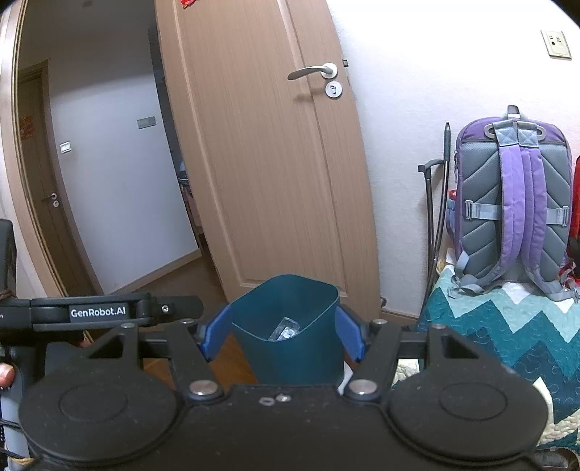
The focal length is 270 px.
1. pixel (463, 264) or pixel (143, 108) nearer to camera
Pixel (463, 264).
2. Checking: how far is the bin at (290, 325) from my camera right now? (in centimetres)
74 centimeters.
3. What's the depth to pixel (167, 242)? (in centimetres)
221 centimeters.
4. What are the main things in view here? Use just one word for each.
gripper, bin, door, backpack, wall, floor
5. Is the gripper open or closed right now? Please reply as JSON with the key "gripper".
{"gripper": "open"}
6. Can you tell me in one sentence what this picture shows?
A robot gripper is in a room with a dark teal bin, a tall wooden door with a silver handle, and a grey backpack with purple straps standing on a zigzag-patterned cover.
